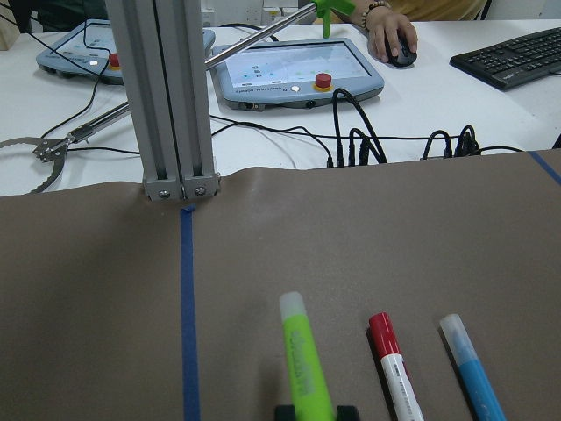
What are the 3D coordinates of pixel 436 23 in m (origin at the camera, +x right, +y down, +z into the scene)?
(0.418, -0.498, 1.080)

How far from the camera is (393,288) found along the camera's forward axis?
329 mm

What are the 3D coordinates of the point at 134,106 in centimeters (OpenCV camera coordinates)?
(-11.6, -8.1, 32.0)

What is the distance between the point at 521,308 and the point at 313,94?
49.6 centimetres

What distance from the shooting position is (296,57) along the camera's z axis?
812 millimetres

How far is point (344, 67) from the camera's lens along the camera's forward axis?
78.8 cm

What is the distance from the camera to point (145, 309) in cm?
30.4

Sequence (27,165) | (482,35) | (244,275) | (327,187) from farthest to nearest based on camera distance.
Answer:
(482,35)
(27,165)
(327,187)
(244,275)

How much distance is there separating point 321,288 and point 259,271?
0.052 m

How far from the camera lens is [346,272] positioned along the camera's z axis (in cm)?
33.9

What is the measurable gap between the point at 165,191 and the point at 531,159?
412mm

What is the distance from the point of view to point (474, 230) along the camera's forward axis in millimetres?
381

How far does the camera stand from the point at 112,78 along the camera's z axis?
737 mm

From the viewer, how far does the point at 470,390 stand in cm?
26.4

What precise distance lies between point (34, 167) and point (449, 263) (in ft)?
1.835

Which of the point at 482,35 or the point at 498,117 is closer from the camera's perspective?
the point at 498,117

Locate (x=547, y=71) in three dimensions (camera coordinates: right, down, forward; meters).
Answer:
(0.577, -0.298, 0.871)

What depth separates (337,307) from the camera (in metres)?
0.314

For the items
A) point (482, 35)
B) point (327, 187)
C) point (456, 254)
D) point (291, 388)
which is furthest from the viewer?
point (482, 35)

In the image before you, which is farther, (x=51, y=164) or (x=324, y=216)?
(x=51, y=164)

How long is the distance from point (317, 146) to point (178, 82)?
363 mm

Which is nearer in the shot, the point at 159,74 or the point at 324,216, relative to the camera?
the point at 159,74

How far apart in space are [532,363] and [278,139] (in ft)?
1.534
